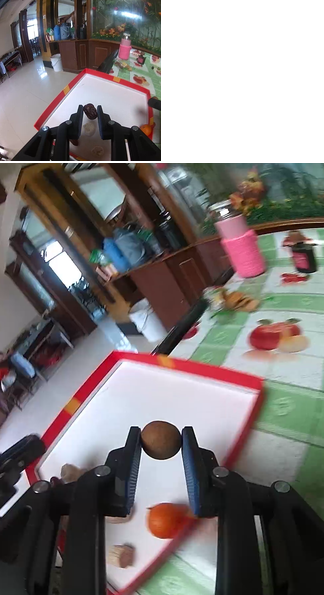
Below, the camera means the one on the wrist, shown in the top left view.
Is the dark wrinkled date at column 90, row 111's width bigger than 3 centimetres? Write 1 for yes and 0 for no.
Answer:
0
